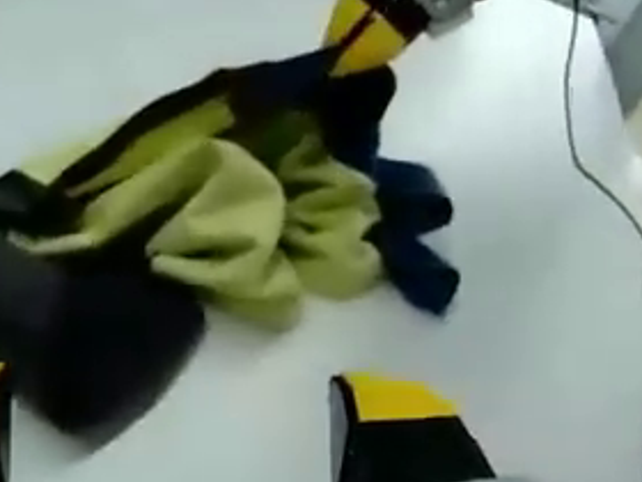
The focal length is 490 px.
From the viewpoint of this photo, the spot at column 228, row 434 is 21 cm away.
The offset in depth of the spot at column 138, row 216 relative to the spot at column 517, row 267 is -10 cm.
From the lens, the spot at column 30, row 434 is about 18 cm away.
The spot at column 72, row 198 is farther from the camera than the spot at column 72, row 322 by 6 cm.
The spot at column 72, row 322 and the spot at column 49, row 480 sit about 7 cm from each other.
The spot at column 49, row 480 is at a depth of 17 cm.
